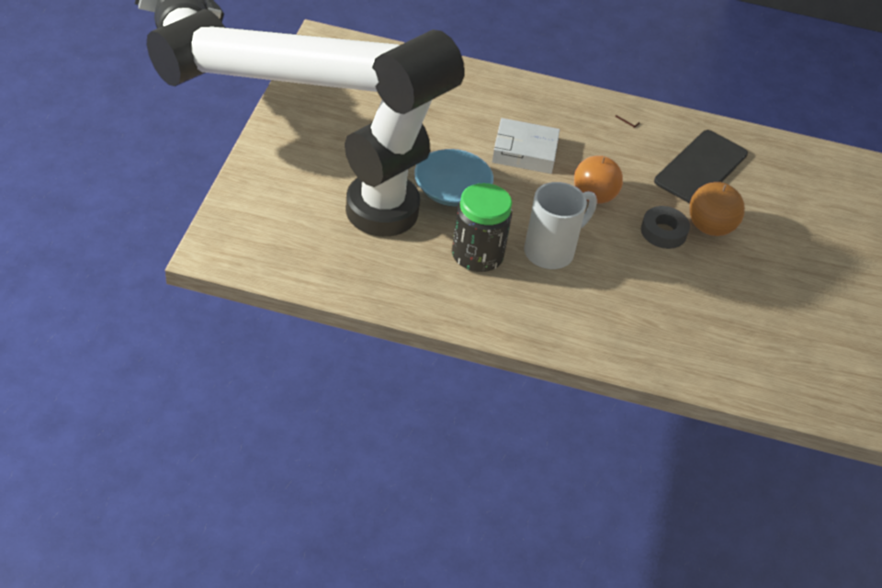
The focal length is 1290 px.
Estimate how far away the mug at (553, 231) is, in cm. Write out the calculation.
Real size ≈ 11.6 cm
Opposite edges: (540, 266), (571, 185)
Size in the image = √((571 − 540)² + (266 − 185)²) = 87 px
Distance = focal length × real size / size in the image = 1290 × 11.6 / 87 = 172.0 cm
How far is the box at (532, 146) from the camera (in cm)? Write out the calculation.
Real size ≈ 8.6 cm
Opposite edges: (496, 140), (555, 151)
Size in the image = √((555 − 496)² + (151 − 140)²) = 60 px
Distance = focal length × real size / size in the image = 1290 × 8.6 / 60 = 184.9 cm
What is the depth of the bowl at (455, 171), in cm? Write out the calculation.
Real size ≈ 9.3 cm
Opposite edges: (425, 191), (478, 157)
Size in the image = √((478 − 425)² + (191 − 157)²) = 63 px
Distance = focal length × real size / size in the image = 1290 × 9.3 / 63 = 190.4 cm
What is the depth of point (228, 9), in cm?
332.5
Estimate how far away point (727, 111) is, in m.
3.239
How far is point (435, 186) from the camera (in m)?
1.813
